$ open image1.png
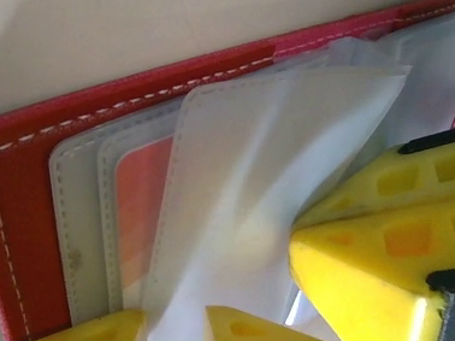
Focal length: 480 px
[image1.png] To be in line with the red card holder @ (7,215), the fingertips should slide 2.3 centimetres to the left.
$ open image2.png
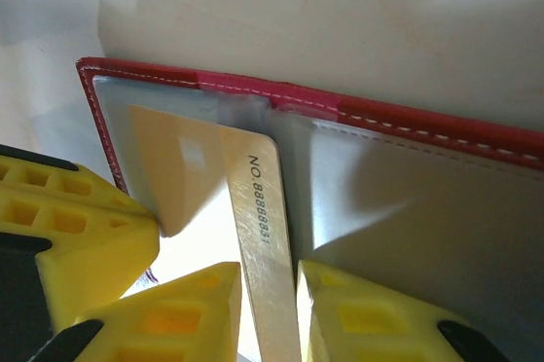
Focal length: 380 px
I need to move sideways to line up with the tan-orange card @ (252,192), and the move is 0.4 centimetres to the left.
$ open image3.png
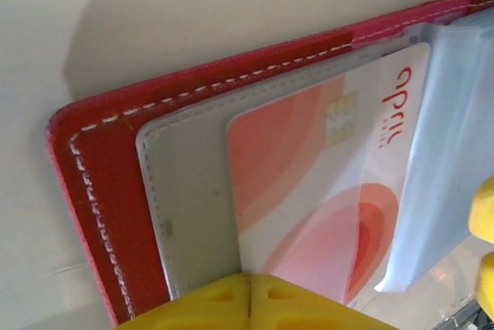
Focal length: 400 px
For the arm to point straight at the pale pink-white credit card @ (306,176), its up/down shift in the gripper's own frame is 2.8 centimetres up.
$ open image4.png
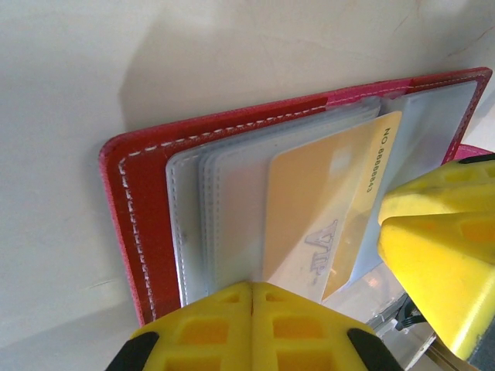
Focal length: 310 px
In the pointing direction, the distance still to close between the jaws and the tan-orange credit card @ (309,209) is 1.2 centimetres.
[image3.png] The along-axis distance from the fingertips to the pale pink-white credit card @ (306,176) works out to 0.6 centimetres.
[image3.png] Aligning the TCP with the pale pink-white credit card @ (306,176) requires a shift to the right.
